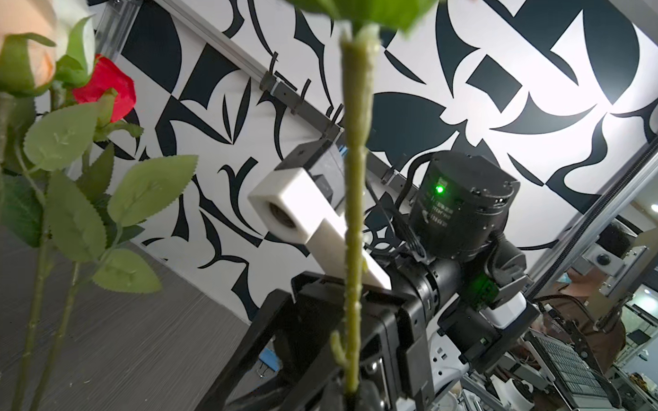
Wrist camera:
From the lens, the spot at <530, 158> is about 65 centimeters away.
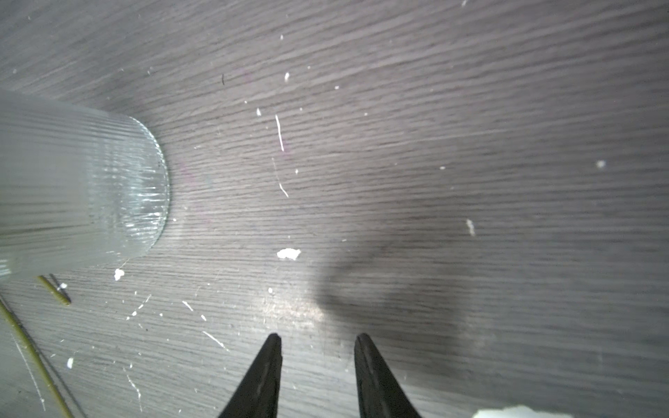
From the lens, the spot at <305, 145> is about 11 centimeters away.
